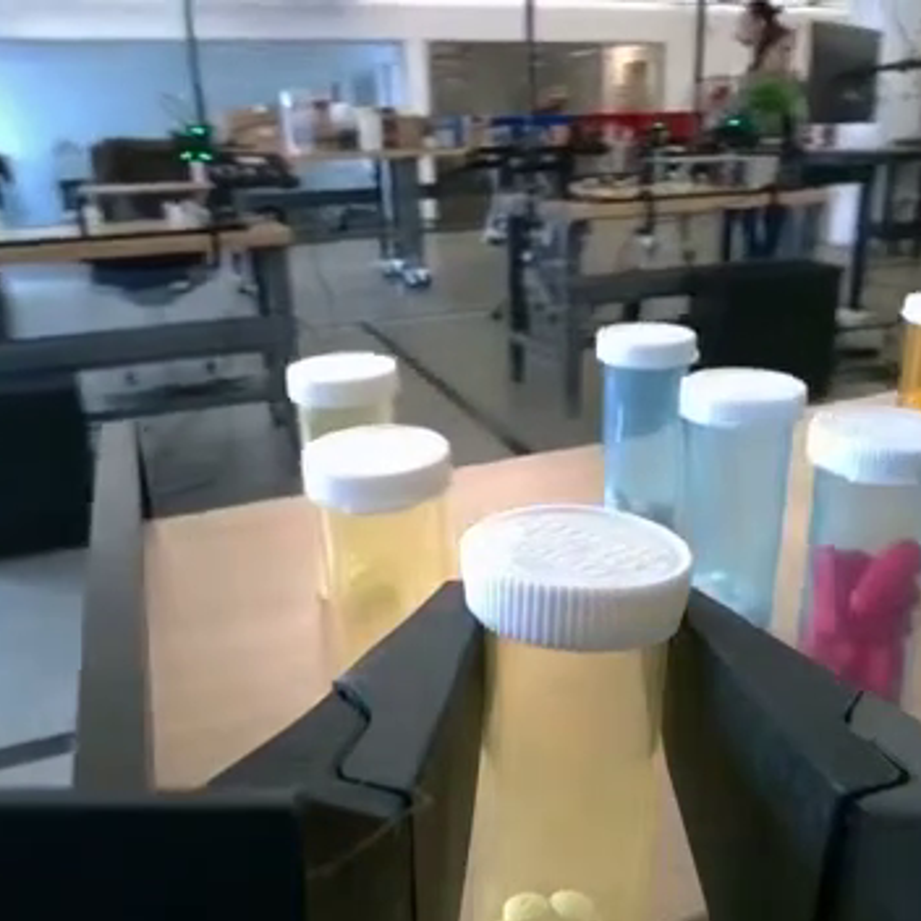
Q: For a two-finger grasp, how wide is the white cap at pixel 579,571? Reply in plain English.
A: The real-world width of the white cap at pixel 579,571 is close to 1.0 inches.
